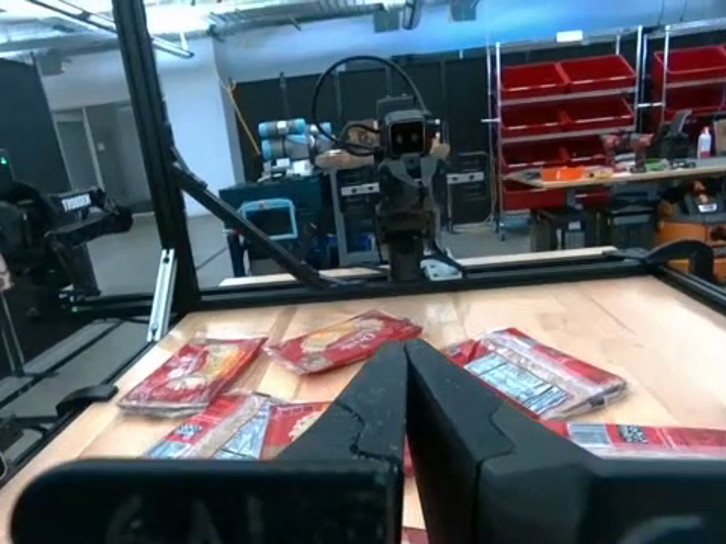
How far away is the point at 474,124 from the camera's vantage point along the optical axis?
13.215 ft

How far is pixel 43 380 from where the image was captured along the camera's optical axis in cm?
260.5

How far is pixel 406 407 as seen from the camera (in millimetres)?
77

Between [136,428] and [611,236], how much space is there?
287.1cm

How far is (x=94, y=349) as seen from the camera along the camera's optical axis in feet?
9.764

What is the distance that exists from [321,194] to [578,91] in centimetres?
242.9

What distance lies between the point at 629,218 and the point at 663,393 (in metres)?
2.667

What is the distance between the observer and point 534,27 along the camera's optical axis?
382.7 centimetres

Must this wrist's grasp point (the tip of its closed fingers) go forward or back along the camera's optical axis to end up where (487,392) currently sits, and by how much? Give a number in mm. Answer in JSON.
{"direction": "back", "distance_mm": 32}

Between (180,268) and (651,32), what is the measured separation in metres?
4.140

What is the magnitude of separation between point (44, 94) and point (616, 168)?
11.921ft

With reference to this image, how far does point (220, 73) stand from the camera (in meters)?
4.738

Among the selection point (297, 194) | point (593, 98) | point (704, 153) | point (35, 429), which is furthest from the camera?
point (593, 98)

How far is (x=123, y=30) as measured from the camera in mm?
668

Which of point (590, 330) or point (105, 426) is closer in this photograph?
point (105, 426)

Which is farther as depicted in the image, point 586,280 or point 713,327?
point 586,280

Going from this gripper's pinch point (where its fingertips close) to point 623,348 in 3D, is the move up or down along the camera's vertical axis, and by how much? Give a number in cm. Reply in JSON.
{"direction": "down", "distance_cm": 6.2}

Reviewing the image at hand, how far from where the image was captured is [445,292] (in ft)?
2.489

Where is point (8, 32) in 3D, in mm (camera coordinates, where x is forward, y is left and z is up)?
(4249, 3170, 2142)

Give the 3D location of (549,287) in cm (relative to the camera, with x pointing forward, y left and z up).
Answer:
(72.7, -27.5, -2.4)

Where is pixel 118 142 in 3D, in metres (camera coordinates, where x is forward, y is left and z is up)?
(4.512, 2.296, 1.214)

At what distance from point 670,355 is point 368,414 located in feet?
1.753

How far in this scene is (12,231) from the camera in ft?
2.125

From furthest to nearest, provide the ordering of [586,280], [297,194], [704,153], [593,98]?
[593,98] → [704,153] → [297,194] → [586,280]

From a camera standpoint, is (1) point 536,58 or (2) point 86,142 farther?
(2) point 86,142

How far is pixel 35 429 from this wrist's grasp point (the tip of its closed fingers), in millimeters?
484

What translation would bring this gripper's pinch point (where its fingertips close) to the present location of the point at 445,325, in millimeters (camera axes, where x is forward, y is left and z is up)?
(524, -98, -50)
